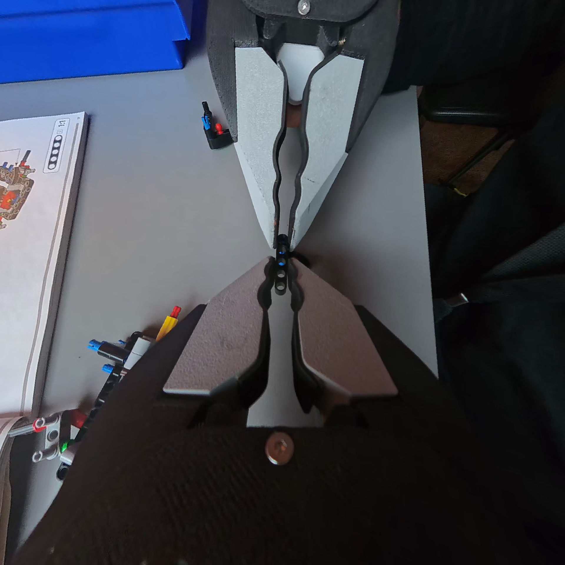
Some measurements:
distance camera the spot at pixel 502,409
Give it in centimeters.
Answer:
The range from the camera to the spot at pixel 502,409 is 15.9 centimeters.
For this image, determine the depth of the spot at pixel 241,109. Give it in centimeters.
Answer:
From the viewpoint of this photo, the spot at pixel 241,109 is 12.4 centimeters away.
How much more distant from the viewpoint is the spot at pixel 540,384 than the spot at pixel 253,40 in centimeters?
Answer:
Seen from the camera, the spot at pixel 540,384 lies further off than the spot at pixel 253,40 by about 2.5 centimeters.
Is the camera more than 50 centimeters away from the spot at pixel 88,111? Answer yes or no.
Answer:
No
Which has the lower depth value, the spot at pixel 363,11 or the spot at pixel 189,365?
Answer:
Of the spot at pixel 189,365 and the spot at pixel 363,11, the one nearer the lens is the spot at pixel 189,365.
